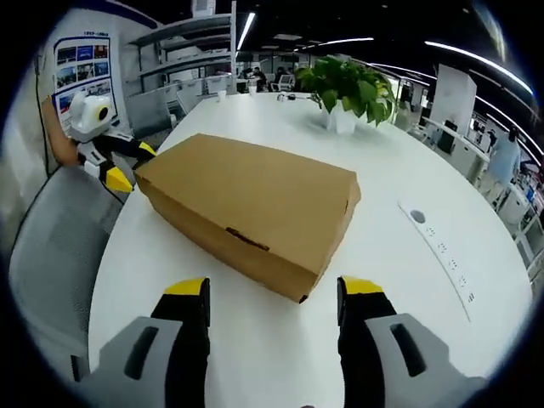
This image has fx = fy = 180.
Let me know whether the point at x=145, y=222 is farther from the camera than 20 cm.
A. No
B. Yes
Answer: B
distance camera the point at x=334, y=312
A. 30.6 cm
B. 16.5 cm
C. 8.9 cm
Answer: B
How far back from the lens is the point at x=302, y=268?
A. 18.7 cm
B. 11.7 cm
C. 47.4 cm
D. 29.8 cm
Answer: B
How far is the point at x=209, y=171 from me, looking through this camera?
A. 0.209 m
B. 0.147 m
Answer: A
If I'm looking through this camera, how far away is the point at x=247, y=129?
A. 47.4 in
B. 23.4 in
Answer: B
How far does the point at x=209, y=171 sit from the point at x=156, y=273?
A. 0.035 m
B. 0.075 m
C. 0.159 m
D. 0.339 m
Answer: C
